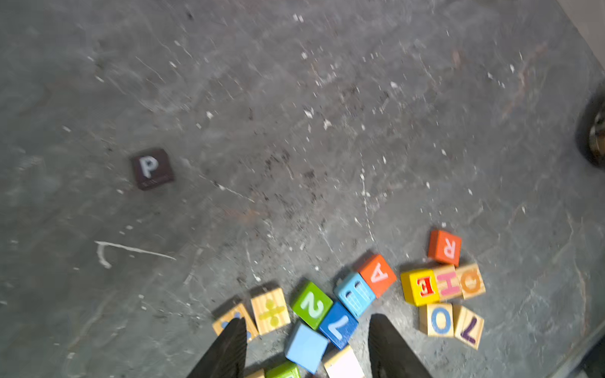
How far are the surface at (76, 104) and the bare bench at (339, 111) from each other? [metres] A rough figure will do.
~0.28 metres
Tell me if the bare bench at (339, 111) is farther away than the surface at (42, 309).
yes
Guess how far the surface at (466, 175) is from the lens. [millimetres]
318 millimetres.
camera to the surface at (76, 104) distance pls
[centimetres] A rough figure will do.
Depth: 26 centimetres.
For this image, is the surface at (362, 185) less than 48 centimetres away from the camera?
yes
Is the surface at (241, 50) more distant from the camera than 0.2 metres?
yes
